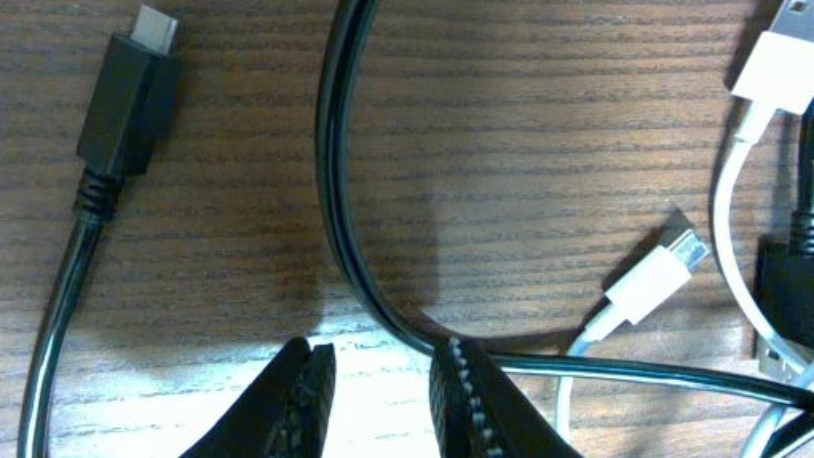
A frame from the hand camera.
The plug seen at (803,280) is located 10.1 cm from the end effector's fingertips.
